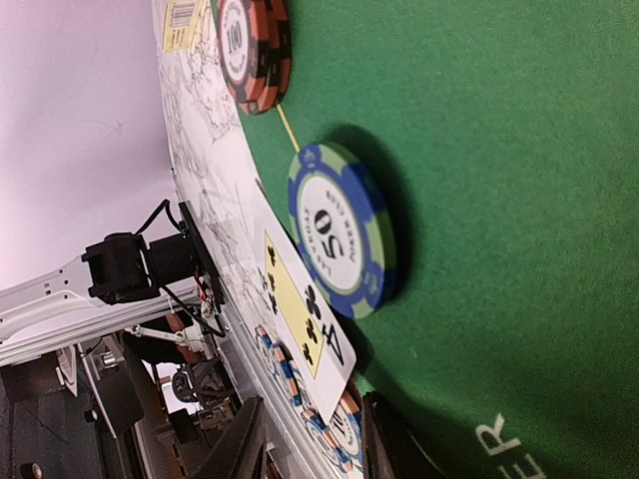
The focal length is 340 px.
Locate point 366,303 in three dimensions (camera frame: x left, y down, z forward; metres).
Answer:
(-0.011, 0.013, 0.068)

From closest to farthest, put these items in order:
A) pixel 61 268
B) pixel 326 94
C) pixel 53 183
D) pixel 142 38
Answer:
pixel 326 94 < pixel 61 268 < pixel 142 38 < pixel 53 183

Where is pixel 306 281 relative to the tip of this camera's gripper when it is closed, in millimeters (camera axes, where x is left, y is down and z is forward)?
(3, -37, 19)

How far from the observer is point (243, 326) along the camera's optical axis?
298 millimetres

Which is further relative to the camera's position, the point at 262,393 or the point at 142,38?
the point at 142,38

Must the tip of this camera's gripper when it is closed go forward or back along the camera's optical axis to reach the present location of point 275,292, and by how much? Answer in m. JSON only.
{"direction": "forward", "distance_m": 0.065}

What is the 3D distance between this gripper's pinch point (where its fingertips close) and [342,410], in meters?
0.019

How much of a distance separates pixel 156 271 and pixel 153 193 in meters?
0.257

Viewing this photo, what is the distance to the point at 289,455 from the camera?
318 mm

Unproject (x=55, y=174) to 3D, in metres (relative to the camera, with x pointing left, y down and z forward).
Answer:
(0.457, -0.112, 0.490)

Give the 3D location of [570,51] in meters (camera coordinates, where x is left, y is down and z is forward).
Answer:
(-0.027, -0.020, 0.025)

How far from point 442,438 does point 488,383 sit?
0.084 ft

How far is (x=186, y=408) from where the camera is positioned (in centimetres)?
292.2

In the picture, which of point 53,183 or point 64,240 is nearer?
point 53,183

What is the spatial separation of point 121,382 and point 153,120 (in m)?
0.785

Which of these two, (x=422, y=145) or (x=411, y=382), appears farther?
(x=411, y=382)

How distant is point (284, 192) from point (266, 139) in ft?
0.063

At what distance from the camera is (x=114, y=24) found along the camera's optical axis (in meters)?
0.412

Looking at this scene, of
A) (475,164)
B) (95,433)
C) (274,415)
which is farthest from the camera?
(95,433)

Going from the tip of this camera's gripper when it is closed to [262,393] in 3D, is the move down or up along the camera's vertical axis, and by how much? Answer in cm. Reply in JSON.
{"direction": "down", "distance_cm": 10.8}

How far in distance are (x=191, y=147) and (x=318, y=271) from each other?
0.250 metres

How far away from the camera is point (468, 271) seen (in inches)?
1.95

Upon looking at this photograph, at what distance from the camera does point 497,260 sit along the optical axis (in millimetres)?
44

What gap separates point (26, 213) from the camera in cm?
49.2

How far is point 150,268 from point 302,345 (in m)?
0.339

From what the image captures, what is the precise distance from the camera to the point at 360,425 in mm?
100

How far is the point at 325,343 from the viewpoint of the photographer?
10.7 cm
